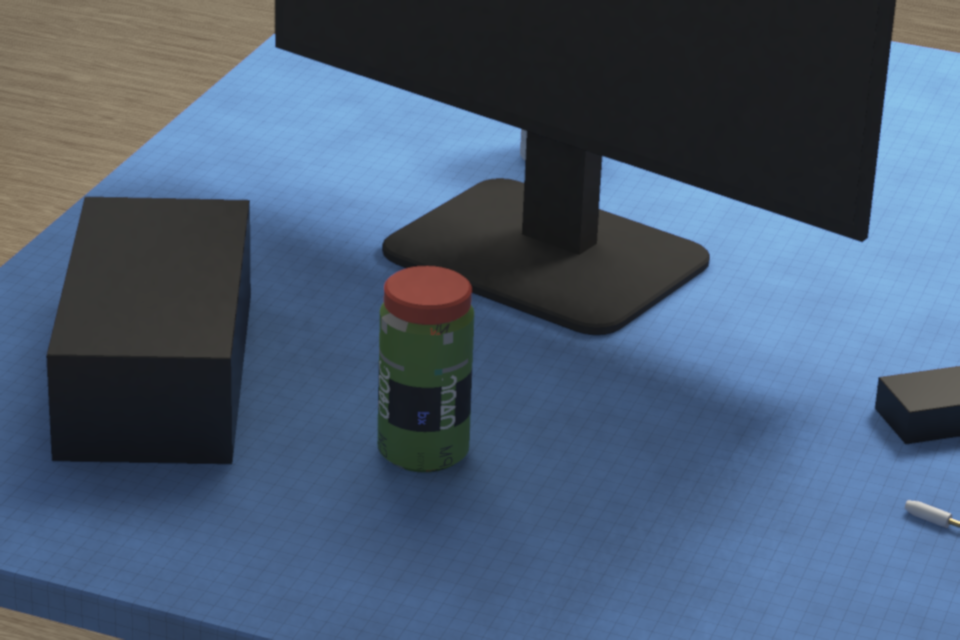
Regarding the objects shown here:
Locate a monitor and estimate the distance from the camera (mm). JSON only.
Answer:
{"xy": [629, 100], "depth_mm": 1969}

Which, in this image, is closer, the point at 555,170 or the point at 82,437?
the point at 82,437

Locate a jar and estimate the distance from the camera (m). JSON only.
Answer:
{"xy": [425, 369], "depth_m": 1.757}

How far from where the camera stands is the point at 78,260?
187.6 cm

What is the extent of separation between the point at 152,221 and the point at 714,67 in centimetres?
42.3

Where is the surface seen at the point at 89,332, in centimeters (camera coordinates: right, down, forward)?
(-26.3, 0.8, 178.6)

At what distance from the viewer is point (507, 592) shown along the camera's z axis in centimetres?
168.3

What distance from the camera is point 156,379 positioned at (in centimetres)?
176.9

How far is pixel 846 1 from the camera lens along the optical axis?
182.5cm

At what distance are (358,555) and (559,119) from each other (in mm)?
451

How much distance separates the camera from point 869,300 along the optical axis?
80.37 inches

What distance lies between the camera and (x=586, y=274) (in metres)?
2.041

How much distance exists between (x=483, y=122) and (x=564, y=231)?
26.2cm

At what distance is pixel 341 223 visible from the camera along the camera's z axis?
2124 millimetres

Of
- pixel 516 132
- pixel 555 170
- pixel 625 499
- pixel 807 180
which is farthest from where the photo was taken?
pixel 516 132

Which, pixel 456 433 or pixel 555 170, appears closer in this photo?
pixel 456 433

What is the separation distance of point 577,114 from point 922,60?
1.864 feet

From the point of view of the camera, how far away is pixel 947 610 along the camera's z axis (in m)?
1.683

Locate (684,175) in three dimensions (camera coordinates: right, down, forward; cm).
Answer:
(15.2, -10.7, 196.6)
